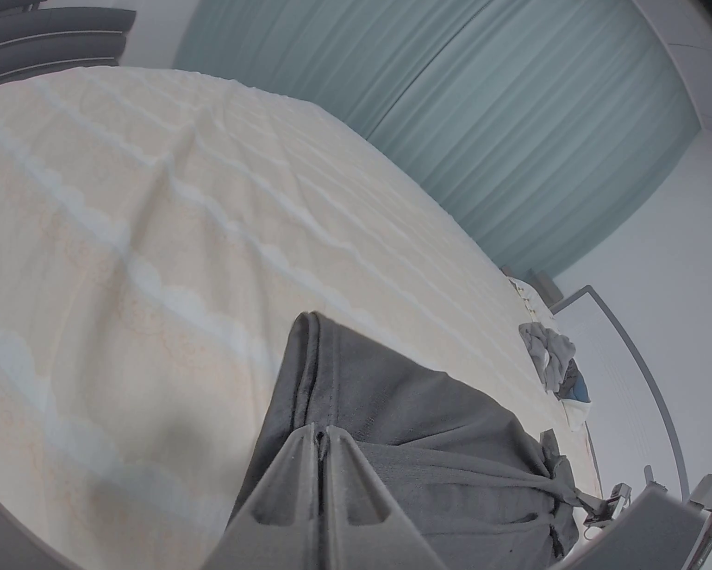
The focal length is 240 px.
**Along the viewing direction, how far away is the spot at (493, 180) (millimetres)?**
Around 1402 millimetres

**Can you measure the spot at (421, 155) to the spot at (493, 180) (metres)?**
Around 0.486 metres

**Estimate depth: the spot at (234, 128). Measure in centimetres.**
Around 26.7 centimetres

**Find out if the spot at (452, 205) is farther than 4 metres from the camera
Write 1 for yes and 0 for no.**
0

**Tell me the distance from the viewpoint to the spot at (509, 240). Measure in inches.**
Around 63.0 inches

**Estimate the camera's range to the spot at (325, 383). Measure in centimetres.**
Around 12.1 centimetres

